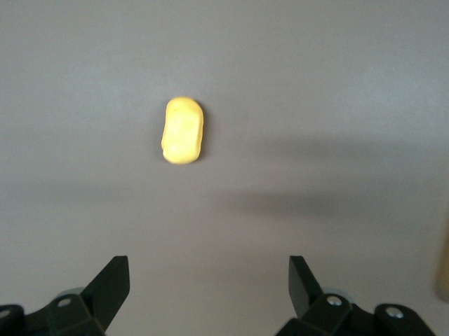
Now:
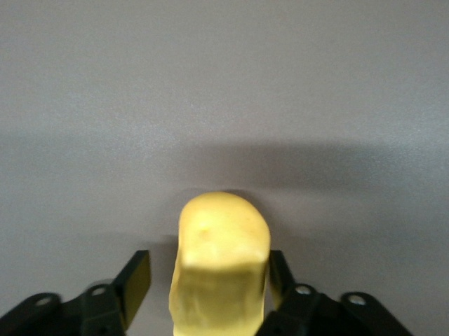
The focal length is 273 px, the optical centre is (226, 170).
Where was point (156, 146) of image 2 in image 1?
[159, 84]
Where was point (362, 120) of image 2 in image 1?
[246, 71]
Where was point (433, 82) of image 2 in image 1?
[275, 54]
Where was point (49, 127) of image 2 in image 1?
[112, 76]
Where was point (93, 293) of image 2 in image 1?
on the gripper
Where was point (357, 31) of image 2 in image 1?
[243, 32]
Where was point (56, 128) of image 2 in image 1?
[115, 77]
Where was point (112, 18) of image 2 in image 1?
[138, 27]
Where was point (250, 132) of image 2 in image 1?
[199, 77]
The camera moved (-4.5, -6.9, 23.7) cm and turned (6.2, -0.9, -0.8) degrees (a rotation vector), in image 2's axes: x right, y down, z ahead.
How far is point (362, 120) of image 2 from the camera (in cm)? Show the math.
In image 1: (246, 71)
Lens distortion: small
With the camera's turn undone = (246, 71) rotated by (-6.2, 0.9, 0.8) degrees = (251, 103)
Parallax in x = 251 − 362 = -111 px
Pixels from centre = 251 − 226 = 25 px
Depth = (focal length × move right − pixels from centre × move ahead) / parallax = (273 × (-4.5) − 25 × 23.7) / (-111) = (-1228.5 − 592.5) / (-111) = -1821 / (-111) = 16.4 cm
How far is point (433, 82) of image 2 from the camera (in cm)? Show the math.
In image 1: (275, 54)
Lens distortion: small
With the camera's turn undone = (275, 54) rotated by (-6.2, 0.9, 0.8) degrees = (279, 88)
Parallax in x = 279 − 433 = -154 px
Pixels from centre = 279 − 226 = 53 px
Depth = (focal length × move right − pixels from centre × move ahead) / parallax = (273 × (-4.5) − 53 × 23.7) / (-154) = (-1228.5 − 1256.1) / (-154) = -2484.6 / (-154) = 16.1 cm
